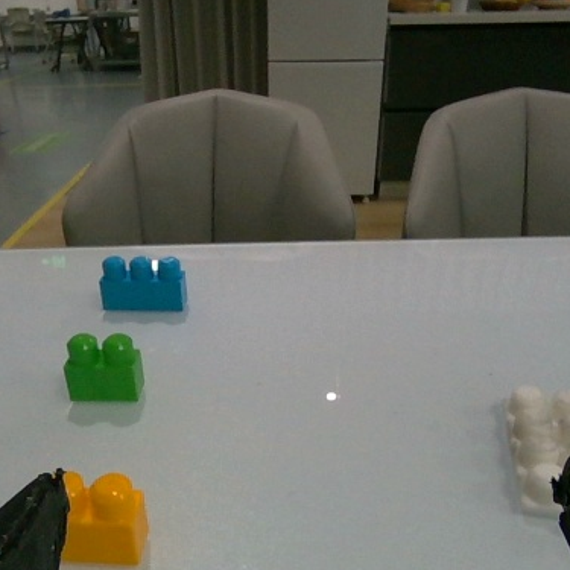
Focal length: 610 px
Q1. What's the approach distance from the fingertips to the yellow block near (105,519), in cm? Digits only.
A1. 19.2

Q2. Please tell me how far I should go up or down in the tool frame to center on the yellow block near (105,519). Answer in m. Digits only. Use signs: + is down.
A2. 0.218

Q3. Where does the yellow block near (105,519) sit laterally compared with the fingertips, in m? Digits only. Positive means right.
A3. -0.093

